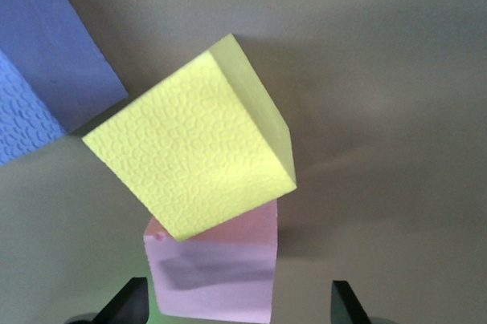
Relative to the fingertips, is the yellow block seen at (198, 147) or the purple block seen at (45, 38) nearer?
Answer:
The yellow block
